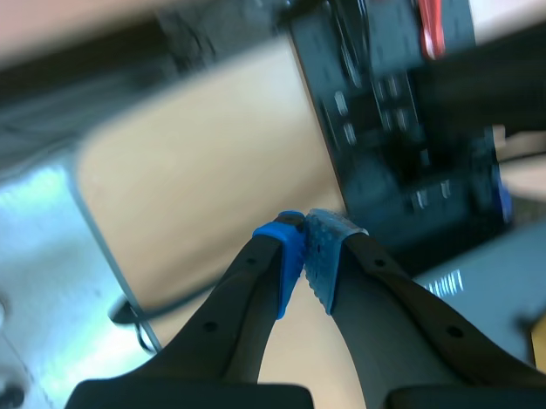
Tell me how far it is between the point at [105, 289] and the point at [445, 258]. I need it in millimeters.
Approximately 953 millimeters
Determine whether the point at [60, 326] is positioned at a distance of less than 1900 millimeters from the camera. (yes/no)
Yes
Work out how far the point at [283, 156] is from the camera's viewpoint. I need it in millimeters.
Approximately 343 millimeters
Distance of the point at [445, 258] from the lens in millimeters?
Approximately 332 millimeters
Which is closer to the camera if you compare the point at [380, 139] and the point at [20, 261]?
The point at [380, 139]
